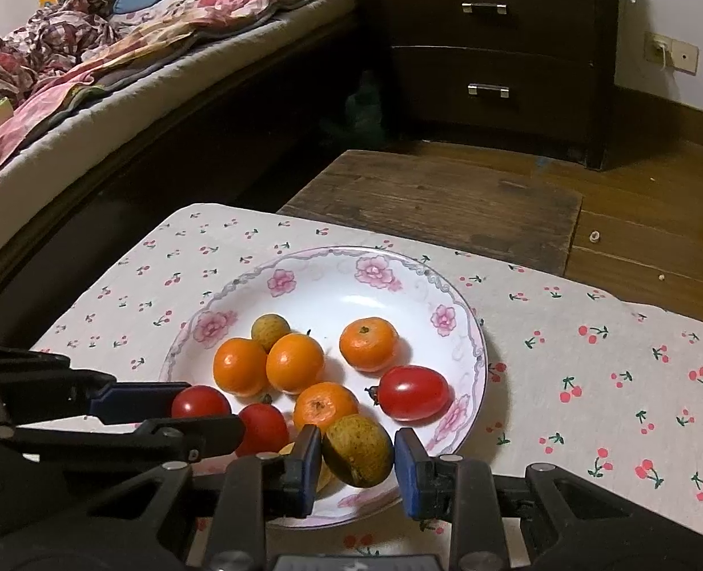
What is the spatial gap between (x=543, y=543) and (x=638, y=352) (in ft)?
0.705

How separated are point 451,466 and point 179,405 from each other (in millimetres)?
136

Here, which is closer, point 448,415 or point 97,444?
point 97,444

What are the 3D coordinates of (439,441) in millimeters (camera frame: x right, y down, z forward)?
(42, 73, 190)

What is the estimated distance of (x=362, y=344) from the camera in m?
0.239

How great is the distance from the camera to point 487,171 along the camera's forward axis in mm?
430

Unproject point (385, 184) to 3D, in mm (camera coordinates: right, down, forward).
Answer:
(35, -106, 436)

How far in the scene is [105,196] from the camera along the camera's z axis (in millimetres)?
427

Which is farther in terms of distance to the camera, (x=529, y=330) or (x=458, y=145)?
(x=458, y=145)

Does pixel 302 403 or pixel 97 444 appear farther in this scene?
pixel 302 403

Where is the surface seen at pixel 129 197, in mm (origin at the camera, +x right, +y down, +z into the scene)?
(-266, -113, 460)

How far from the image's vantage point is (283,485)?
9.3 cm

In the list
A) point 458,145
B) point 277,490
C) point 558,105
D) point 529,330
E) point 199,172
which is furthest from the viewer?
point 458,145

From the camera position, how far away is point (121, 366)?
29.3cm

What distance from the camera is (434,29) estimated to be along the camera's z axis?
0.821 meters

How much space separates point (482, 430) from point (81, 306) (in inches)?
14.53

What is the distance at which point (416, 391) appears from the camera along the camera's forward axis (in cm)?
20.7

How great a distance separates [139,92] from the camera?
436mm

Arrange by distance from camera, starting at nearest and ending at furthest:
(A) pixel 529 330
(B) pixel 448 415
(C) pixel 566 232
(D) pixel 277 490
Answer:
1. (D) pixel 277 490
2. (B) pixel 448 415
3. (A) pixel 529 330
4. (C) pixel 566 232

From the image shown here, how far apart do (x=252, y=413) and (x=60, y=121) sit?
409mm

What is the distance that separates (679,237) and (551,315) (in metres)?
0.695

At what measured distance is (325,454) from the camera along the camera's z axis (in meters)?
0.135

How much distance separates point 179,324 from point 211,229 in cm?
12.4
